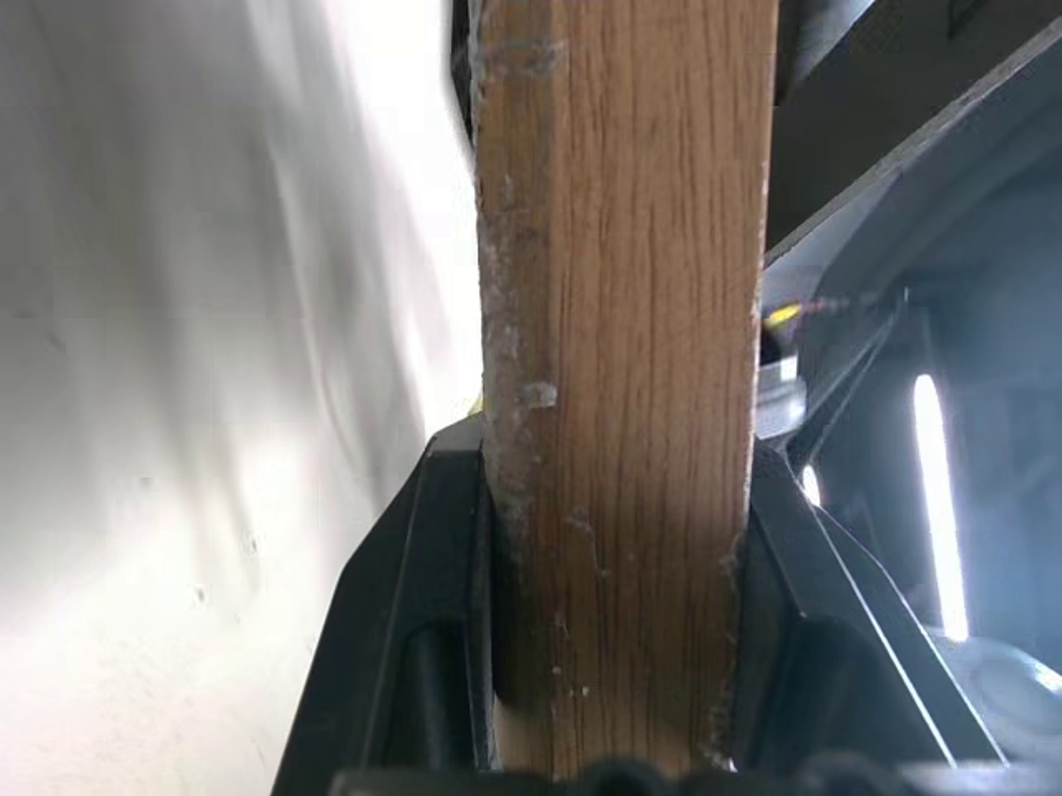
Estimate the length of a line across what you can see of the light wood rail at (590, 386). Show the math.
Real size ≈ 2.6 cm
Edges: (485, 386), (752, 386)
Size in pixels = 752 - 485 = 267 px
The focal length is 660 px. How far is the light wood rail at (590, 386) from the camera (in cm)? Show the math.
Depth = focal length * real size / size in pixels = 660 * 2.6 / 267 = 6.4 cm
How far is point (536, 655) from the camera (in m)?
0.07
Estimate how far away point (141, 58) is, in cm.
13.4
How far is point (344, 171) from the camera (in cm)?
24.6
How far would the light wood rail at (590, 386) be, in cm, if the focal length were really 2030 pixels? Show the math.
Depth = focal length * real size / size in pixels = 2030 * 2.6 / 267 = 19.8 cm
